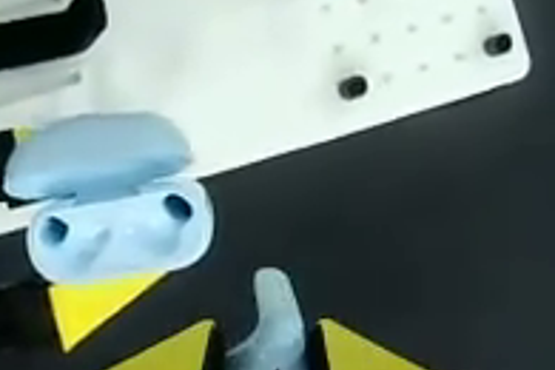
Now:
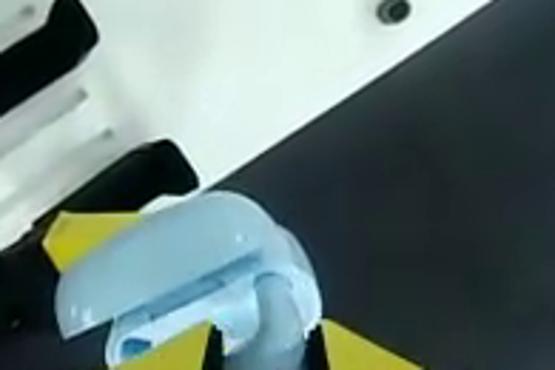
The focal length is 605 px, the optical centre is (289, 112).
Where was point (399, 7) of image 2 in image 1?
[359, 86]
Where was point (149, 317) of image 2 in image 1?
[77, 202]
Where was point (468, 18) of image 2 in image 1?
[415, 114]
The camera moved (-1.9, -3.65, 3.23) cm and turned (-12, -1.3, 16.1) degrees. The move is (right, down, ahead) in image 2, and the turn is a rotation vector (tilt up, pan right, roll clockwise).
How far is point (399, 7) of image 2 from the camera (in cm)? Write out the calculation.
Same point in image 1: (359, 86)
Lens distortion: small
With the camera's turn undone = (359, 86) rotated by (12, 1.3, -16.1) degrees = (347, -64)
Disparity in y = -64 - 7 = -71 px
Pixels from centre = -64 - 112 = -176 px
Depth = (focal length · move down - pixels from centre · move ahead) / disparity = (605 · (-3.65) - (-176) · 3.23) / (-71) = (-2208.25 - (-568.48)) / (-71) = -1639.77 / (-71) = 23.1 cm
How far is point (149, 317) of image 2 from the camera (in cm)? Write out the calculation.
Same point in image 1: (77, 202)
Lens distortion: too large to triangulate
Depth ≈ 12.1 cm
